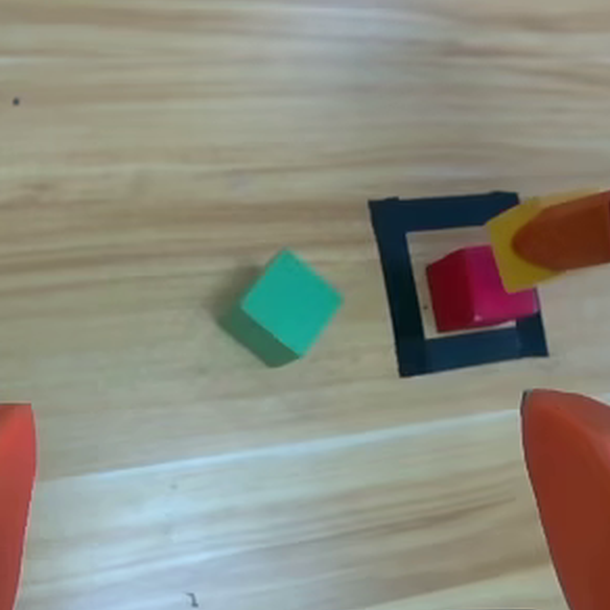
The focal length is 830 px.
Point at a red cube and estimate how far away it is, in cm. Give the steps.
Pixel: (471, 297)
Endpoints: (475, 248), (489, 324)
Apparent span = √((489 - 475)² + (324 - 248)²) = 77 px
True span ≈ 4.1 cm
Distance = focal length × true span / apparent span = 830 × 4.1 / 77 = 44.2 cm
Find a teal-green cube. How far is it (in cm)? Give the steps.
Pixel: (289, 303)
Endpoints: (250, 349), (316, 273)
Apparent span = √((316 - 250)² + (349 - 273)²) = 101 px
True span ≈ 5.1 cm
Distance = focal length × true span / apparent span = 830 × 5.1 / 101 = 41.9 cm
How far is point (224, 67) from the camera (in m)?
0.455
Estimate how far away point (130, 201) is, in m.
0.429
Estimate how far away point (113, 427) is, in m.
0.410
